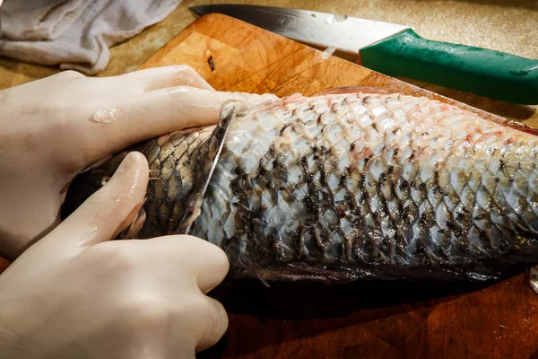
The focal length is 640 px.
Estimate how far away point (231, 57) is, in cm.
47.1
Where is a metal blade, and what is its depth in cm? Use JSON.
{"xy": [310, 25], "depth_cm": 48.3}
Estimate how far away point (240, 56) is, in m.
0.47
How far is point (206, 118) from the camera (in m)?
0.37
